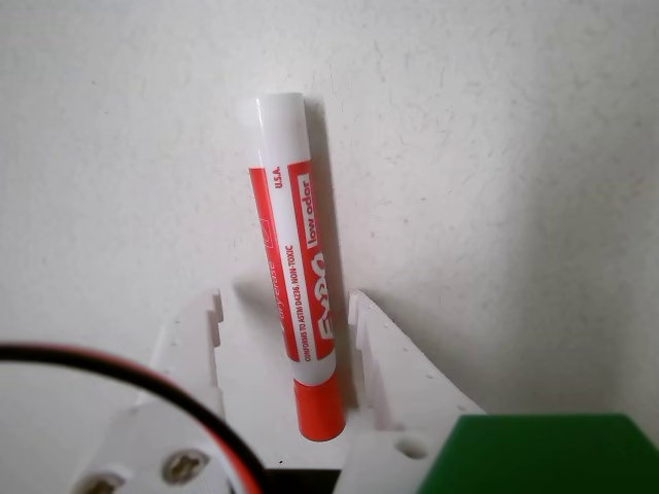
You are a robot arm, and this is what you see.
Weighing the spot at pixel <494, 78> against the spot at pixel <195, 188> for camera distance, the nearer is the spot at pixel <494, 78>.
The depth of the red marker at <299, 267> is 10.3 cm.
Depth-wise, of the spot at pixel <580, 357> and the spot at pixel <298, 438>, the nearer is the spot at pixel <580, 357>.
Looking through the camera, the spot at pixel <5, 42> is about 11.2 cm away.
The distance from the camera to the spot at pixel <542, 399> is 12.5 cm.
